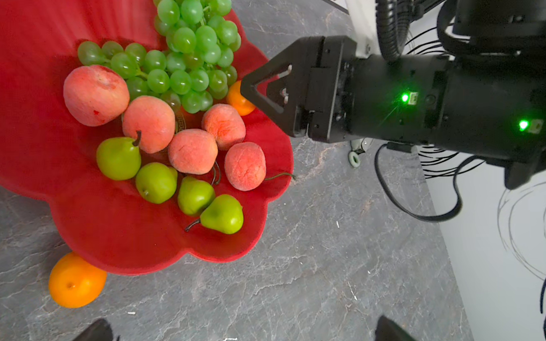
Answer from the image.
- What is the range offset of point 285,318 behind point 56,109? Roughly is fine.
- Around 107 mm deeper.
- Looking at this photo, is point 442,234 farther from the camera than point 266,123? (yes/no)
- Yes.
- As seen in the photo, which lies farther from the camera: point 235,68 or point 518,133?
- Point 235,68 is further away.
- Between point 56,109 and point 64,185, what's the distance? Roughly is fine.
- Straight line: 63 mm.
- How far away from the viewer does point 64,185 sit? Roughly is fine.
- 164 mm or so.
- From point 235,68, how far is point 266,123? Roughly is fine.
- Looks like 64 mm.
